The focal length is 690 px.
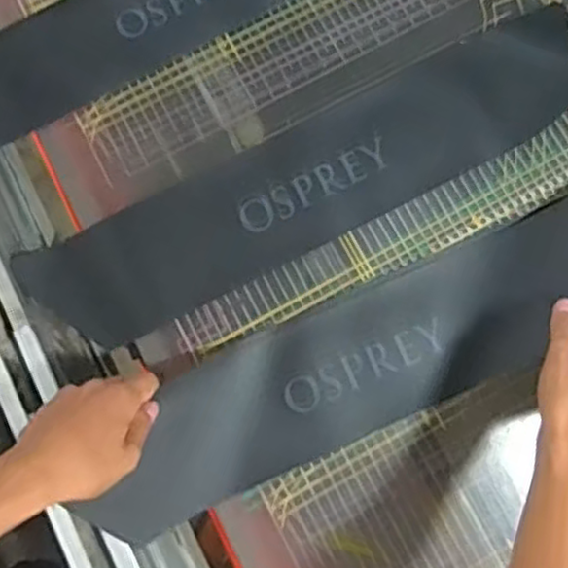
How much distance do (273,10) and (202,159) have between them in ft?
0.555

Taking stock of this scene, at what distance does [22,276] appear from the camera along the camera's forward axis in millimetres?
655

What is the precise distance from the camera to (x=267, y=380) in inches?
24.68

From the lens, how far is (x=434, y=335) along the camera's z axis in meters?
0.627

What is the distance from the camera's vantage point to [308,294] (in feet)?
2.107

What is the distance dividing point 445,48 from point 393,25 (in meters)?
0.058

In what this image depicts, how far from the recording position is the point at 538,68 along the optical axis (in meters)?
0.640

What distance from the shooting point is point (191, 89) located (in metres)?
0.661

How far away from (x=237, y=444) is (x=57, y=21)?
1.469 ft

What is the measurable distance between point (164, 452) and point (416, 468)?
8.65 inches

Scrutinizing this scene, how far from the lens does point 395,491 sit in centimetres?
62.8

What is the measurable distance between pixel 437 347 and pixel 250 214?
21.0 cm

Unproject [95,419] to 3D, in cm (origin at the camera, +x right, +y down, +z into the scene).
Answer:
(-13.5, 9.5, 52.0)

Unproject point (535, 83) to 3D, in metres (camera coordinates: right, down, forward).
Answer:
(0.244, -0.194, 0.639)

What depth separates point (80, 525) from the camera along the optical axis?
2.053ft

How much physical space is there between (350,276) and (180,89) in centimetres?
24.7

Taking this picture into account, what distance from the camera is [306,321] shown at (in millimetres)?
631

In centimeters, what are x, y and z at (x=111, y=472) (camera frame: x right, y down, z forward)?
(-12.2, 13.1, 51.7)
